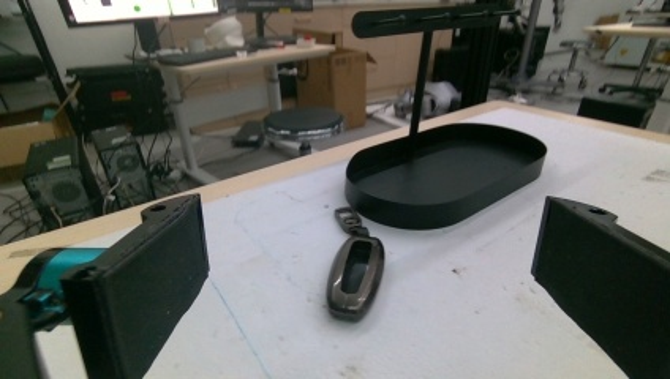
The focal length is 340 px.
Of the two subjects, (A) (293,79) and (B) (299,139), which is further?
(A) (293,79)

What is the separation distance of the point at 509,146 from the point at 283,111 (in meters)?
1.026

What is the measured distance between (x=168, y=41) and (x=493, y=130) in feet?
7.246

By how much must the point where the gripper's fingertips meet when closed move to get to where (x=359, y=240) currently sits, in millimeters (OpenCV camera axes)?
(12, 38, 188)

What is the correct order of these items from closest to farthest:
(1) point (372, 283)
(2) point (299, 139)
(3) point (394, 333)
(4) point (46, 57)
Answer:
1. (3) point (394, 333)
2. (1) point (372, 283)
3. (2) point (299, 139)
4. (4) point (46, 57)

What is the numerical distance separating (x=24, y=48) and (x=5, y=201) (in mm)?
1256

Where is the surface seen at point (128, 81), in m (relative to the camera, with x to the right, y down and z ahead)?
(-1.378, -0.723, 2.273)

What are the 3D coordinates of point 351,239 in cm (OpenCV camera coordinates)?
(1.4, 4.4, 30.3)

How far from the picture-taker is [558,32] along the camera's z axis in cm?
400.1

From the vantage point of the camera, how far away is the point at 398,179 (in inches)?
17.25

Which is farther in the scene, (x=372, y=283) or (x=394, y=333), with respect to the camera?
(x=372, y=283)

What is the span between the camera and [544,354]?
0.221 meters

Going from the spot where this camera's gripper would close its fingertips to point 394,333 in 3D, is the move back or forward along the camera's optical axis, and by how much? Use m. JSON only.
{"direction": "forward", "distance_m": 0.124}

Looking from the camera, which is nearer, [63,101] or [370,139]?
[370,139]

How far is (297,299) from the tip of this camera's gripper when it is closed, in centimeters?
17.7

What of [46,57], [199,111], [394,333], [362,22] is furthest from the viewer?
[46,57]

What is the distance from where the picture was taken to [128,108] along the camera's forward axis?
2.331m

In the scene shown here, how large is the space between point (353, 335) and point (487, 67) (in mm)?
1533

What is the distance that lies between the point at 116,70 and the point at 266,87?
3.538 feet

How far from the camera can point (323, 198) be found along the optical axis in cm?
40.1

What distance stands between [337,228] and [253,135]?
2.036 m

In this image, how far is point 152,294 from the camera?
6.8 cm

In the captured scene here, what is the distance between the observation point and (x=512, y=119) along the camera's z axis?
642 mm

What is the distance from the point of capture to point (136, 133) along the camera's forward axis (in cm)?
241.7

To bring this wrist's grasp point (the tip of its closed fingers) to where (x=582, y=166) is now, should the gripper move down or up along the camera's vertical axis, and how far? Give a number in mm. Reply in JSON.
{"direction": "up", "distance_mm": 39}

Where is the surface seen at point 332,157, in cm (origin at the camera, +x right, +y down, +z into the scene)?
(-0.4, -5.2, 55.2)

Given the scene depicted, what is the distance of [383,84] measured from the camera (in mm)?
3028
